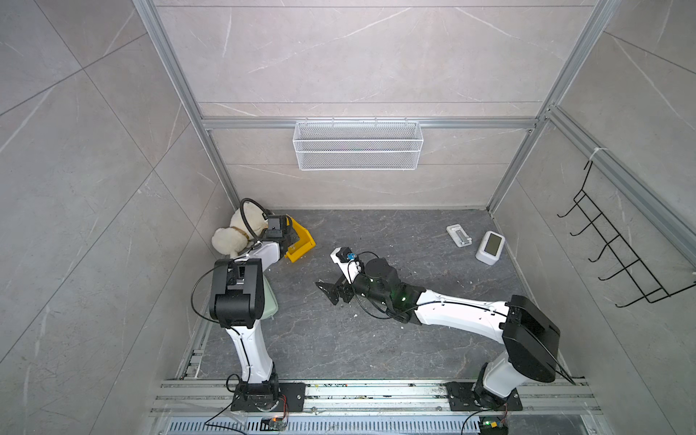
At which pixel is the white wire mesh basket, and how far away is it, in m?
(321, 148), 0.905 m
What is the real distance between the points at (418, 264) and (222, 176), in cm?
87.4
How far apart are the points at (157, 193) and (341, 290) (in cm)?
59.3
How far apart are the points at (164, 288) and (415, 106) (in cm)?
99.4
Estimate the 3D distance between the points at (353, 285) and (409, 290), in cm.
14.0
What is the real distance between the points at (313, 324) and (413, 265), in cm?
43.7
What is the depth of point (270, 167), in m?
1.096
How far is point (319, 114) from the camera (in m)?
0.929
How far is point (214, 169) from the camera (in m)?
1.062
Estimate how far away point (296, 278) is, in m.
1.001
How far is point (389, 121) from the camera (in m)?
0.917
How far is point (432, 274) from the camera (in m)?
1.015
